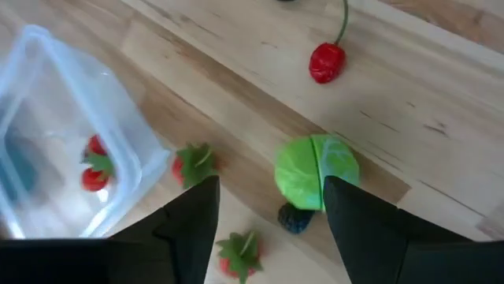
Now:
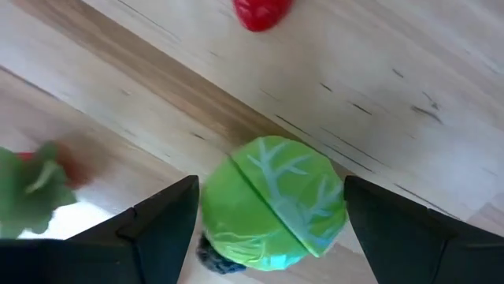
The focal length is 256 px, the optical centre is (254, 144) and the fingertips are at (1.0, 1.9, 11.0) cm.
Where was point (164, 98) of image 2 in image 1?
[268, 120]
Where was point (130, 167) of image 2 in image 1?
[245, 162]
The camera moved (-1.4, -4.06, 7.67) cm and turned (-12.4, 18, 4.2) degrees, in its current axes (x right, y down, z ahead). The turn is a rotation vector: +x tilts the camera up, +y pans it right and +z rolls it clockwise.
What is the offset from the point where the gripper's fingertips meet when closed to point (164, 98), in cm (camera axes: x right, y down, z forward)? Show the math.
Match in image 1: (268, 120)
Lens distortion: small
Without the rotation = (268, 120) rotated by (12.4, -18, -4.2) degrees = (180, 62)
Parallax in y = 62 - 98 = -36 px
Pixels from centre = 62 - 144 = -82 px
Depth = (focal length · move down - pixels from centre · move ahead) / parallax = (256 · (-4.06) - (-82) · 7.67) / (-36) = (-1039.36 - (-628.94)) / (-36) = -410.42 / (-36) = 11.4 cm
Right of the camera = (x - centre x) · depth / focal length = (164 - 254) · 11.4 / 256 = -4.0 cm
Down from the camera = (y - centre y) · depth / focal length = (98 - 144) · 11.4 / 256 = -2.0 cm
From the fingertips = (right, down, depth) - fingertips = (-4.0, -2.0, 11.4) - (1.0, 1.9, 11.0) = (-5.0, -3.9, 0.4) cm
Between the fingers? no
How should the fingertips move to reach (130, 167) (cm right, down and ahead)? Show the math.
Match in image 1: (245, 162)
Lens distortion: small
Without the rotation = (245, 162) rotated by (12.4, -18, -4.2) degrees = (159, 109)
Parallax in y = 109 - 167 = -58 px
Pixels from centre = 109 - 144 = -35 px
Depth = (focal length · move down - pixels from centre · move ahead) / parallax = (256 · (-4.06) - (-35) · 7.67) / (-58) = (-1039.36 - (-268.45)) / (-58) = -770.91 / (-58) = 13.3 cm
Right of the camera = (x - centre x) · depth / focal length = (130 - 254) · 13.3 / 256 = -6.4 cm
Down from the camera = (y - centre y) · depth / focal length = (167 - 144) · 13.3 / 256 = 1.2 cm
From the fingertips = (right, down, depth) - fingertips = (-6.4, 1.2, 13.3) - (1.0, 1.9, 11.0) = (-7.4, -0.7, 2.3) cm
Between the fingers? no
